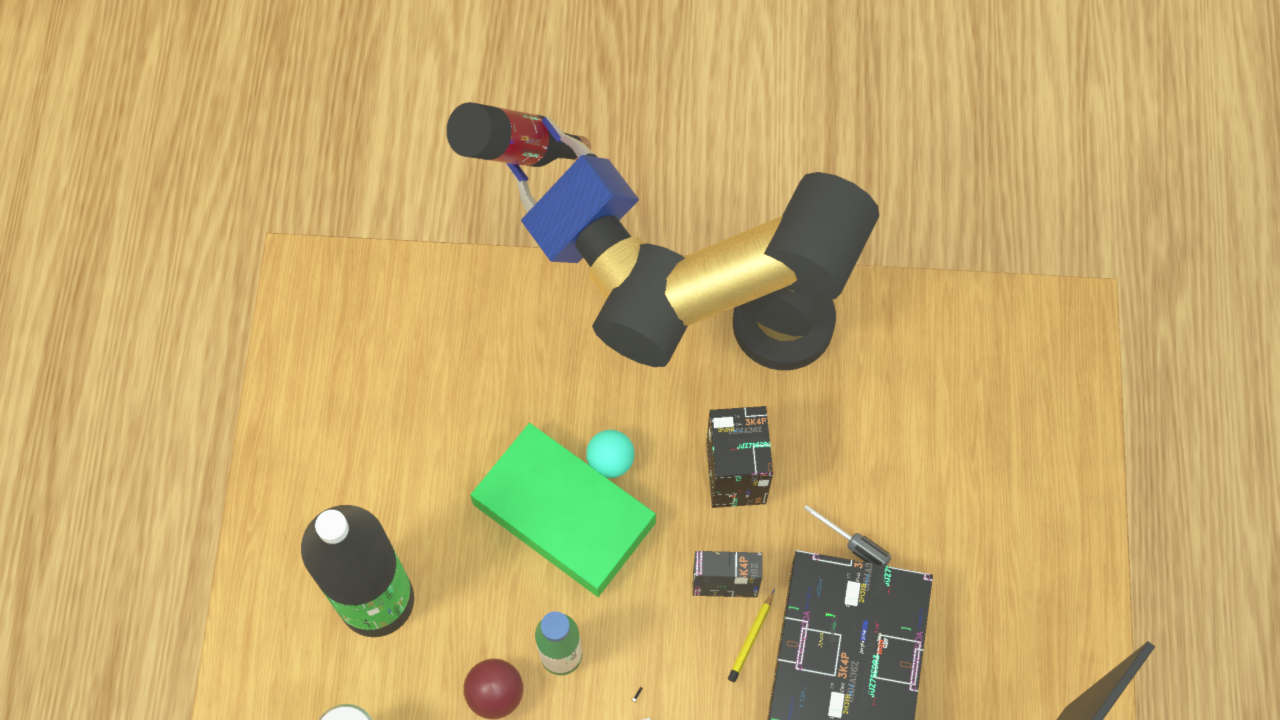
(1) point <565, 47> or the bottle located at <558, 643> nearer to camera
Solution: bottle located at <558, 643>
(2) what depth is point <1189, 303> at
I need it in meters. Leave out the unit.
Solution: 2.86
(3) Distance of the bottle located at <558, 643> relative to the ball located at <493, 688> (meters)? Leave out the unit.
Solution: 0.10
(4) how far apart the box located at <739, 456> and point <773, 237>
I need it in meters. Leave out the unit.
Solution: 0.26
